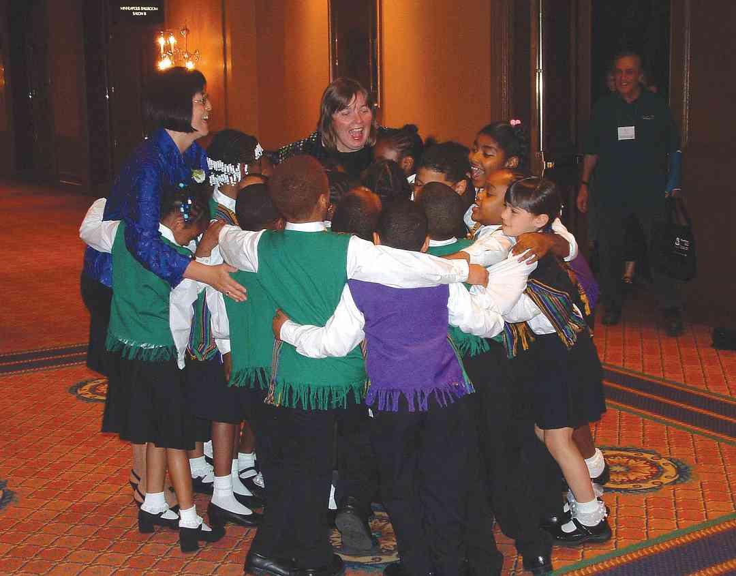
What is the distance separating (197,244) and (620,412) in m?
2.39

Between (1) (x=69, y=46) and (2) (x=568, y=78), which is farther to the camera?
(1) (x=69, y=46)

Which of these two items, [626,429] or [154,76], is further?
[626,429]

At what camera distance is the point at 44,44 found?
17.4 m

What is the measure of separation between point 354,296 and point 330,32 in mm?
7903

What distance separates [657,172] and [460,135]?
205 cm

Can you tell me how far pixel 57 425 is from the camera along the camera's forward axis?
4941 mm

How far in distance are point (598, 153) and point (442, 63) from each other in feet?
6.73

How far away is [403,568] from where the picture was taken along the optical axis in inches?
121

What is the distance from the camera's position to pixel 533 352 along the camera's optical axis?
338 centimetres

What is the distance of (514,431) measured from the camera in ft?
10.8

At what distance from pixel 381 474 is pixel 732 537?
1.35m

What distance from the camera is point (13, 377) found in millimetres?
5844

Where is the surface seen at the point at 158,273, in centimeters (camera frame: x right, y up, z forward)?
(-68, 5, 334)

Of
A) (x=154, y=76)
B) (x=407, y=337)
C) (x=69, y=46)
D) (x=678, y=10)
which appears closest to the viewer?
(x=407, y=337)

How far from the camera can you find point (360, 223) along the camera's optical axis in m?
3.05

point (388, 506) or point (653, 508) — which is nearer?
point (388, 506)

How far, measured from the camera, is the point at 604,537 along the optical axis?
3.50m

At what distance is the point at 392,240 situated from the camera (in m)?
2.90

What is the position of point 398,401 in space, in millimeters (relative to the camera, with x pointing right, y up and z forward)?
(87, -326, 2926)

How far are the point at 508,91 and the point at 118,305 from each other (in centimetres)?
494

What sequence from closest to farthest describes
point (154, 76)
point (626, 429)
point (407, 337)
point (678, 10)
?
point (407, 337) → point (154, 76) → point (626, 429) → point (678, 10)

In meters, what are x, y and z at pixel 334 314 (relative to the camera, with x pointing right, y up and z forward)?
(-0.09, -0.07, 2.88)
